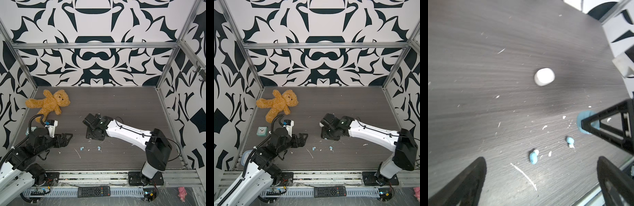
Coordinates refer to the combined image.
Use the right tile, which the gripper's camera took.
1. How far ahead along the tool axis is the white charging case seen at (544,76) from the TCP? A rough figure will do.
Approx. 0.24 m.
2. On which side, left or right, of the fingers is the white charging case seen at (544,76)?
Right, that's it.
